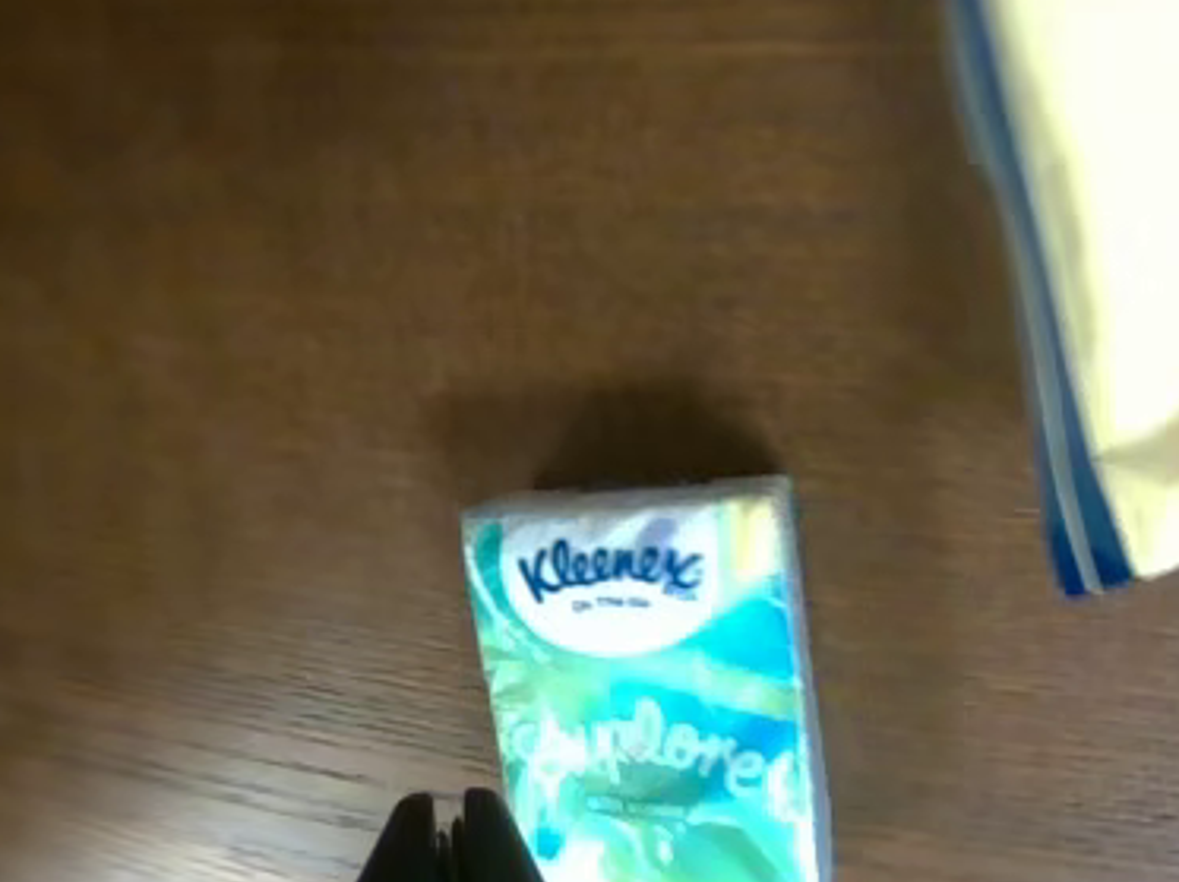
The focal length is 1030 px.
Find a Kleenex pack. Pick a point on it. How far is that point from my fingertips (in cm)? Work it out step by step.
Where the fingertips would meet: pixel (451, 846), depth ≈ 9.5 cm
Kleenex pack: pixel (636, 586), depth ≈ 16.1 cm
Ahead = object depth − fingertip depth = 16.1 − 9.5 = 6.6 cm
Right of the fingertips ≈ 2.8 cm
Down from the fingertips ≈ -1.7 cm
Distance = √(ahead² + right² + down²) = √(6.6² + 2.8² + (-1.7)²) = 7.4 cm
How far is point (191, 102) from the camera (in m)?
0.213
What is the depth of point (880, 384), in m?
0.170
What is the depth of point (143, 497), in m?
0.236
